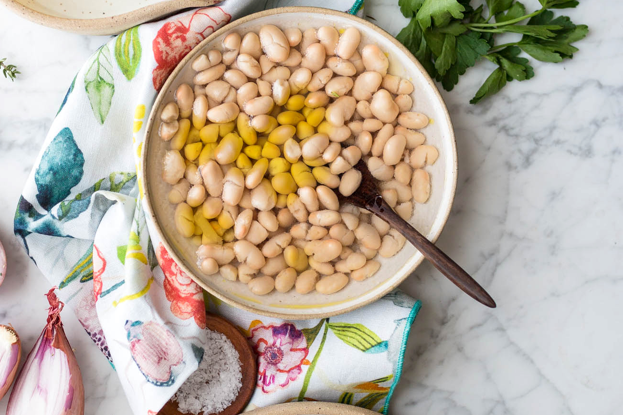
Input: How about the white ceramic bowl located at (x=422, y=212), does it exceed 20 cm across? Answer yes or no.
Output: no
Input: I'm curious how wide the bowl of white beans located at (x=296, y=161) is. In centimeters, please.
Output: 15.9 cm
Input: In this picture, how far from the camera is the floral patterned tea towel? In centimeters, please.
Output: 49.6 cm
